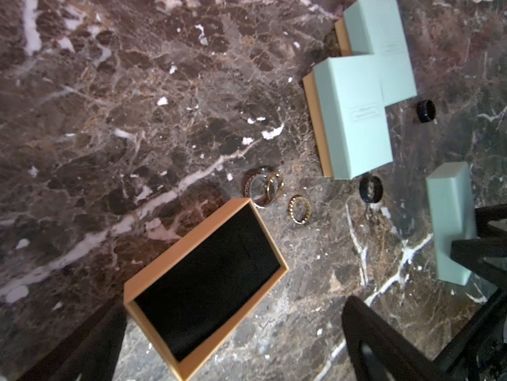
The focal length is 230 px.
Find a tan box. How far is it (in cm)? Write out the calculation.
Position in the image: (184, 367)
Edges: (148, 338), (272, 240)
Size in the image = √((272 − 148)² + (338 − 240)²) = 158 px
Real size ≈ 7.6 cm
Depth = focal length × real size ÷ size in the image = 230 × 7.6 ÷ 158 = 11.1 cm
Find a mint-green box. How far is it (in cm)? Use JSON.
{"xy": [347, 80], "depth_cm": 16.1}
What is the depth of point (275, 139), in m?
0.17
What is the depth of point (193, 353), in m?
0.11
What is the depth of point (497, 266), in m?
0.16
